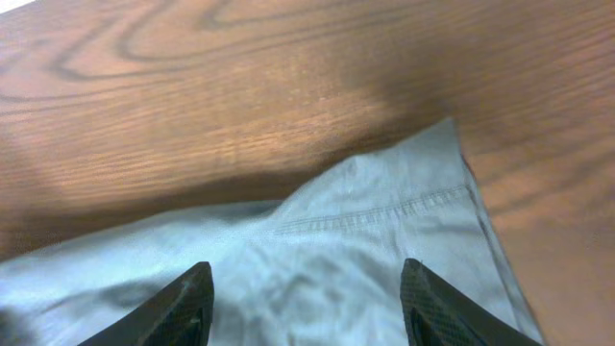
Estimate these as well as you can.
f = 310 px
Does point (128, 141) or point (504, 82) sit farther from the camera? Tell me briefly. -> That's point (128, 141).
How far away does point (246, 57) sit from the point where this was shot? A rough figure will do. Tell me briefly. -> I'd estimate 0.30 m.
Pick the nearer of point (468, 260) and point (233, 250). Tell me briefly. -> Point (468, 260), it seems.
What's the depth of point (91, 86) in this frame? A rough figure will do. Tell me briefly. -> Roughly 0.35 m from the viewpoint.
How far from the camera would you say point (141, 111) is? A rough figure will do. Tell me briefly. -> Around 0.33 m.
